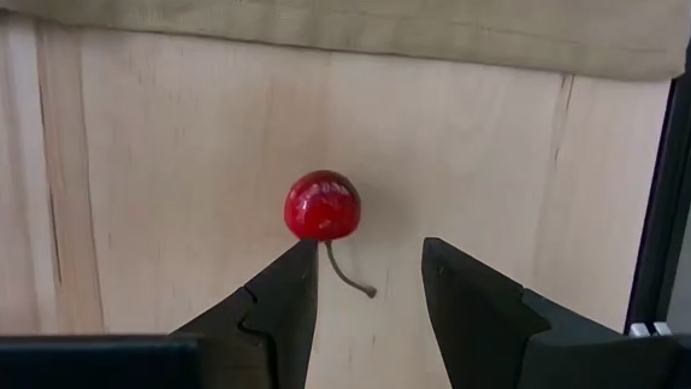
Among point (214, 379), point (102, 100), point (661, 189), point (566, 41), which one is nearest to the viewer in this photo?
point (214, 379)

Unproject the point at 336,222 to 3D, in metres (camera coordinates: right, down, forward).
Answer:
(-0.003, 0.009, 0.123)

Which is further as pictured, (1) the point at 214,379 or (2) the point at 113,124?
(2) the point at 113,124

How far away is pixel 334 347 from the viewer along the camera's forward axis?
5.90 inches

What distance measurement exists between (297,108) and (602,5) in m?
0.120

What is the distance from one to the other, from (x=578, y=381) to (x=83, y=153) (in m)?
0.136

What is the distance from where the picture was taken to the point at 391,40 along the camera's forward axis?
0.130 meters

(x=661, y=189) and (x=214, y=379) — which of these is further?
(x=661, y=189)

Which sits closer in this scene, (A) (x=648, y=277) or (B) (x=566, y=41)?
(B) (x=566, y=41)

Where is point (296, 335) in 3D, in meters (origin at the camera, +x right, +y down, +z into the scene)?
(-0.009, 0.027, 0.075)

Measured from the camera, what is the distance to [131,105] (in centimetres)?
11.9

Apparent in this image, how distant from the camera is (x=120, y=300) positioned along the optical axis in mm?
130

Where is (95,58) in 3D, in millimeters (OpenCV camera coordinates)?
(-75, -41, 114)

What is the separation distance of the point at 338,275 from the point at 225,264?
0.133 ft

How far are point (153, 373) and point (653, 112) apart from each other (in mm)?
194

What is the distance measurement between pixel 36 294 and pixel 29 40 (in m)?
0.079

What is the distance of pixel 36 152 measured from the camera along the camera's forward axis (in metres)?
0.116

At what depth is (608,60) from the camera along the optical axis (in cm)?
14.9

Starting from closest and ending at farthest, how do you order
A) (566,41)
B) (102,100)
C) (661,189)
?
(102,100) < (566,41) < (661,189)

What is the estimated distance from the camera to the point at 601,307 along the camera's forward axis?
6.82 inches

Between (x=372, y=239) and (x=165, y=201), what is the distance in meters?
0.072

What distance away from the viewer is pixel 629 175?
162mm

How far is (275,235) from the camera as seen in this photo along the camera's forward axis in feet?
0.448
